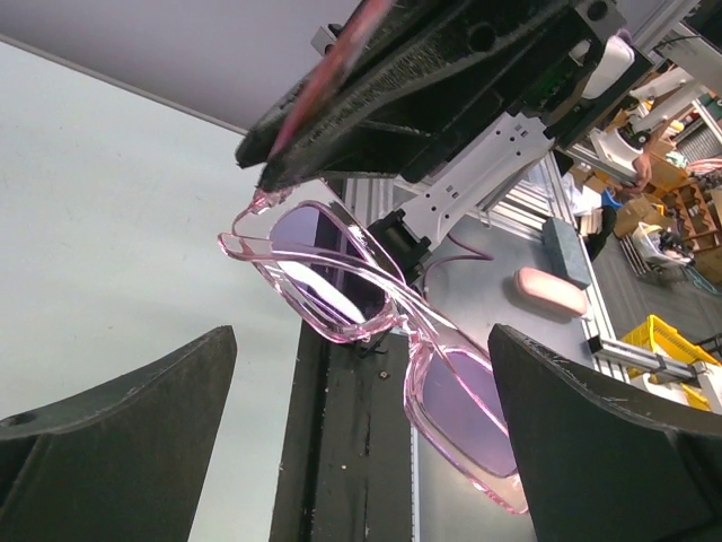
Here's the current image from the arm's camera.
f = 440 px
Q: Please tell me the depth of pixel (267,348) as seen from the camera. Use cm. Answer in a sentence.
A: I'd say 54.0cm.
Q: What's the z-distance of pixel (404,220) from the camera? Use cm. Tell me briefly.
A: Around 53.5cm.
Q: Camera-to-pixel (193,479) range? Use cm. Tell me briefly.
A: Roughly 11.4cm.
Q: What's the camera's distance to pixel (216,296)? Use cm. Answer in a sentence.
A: Its depth is about 54.8cm.
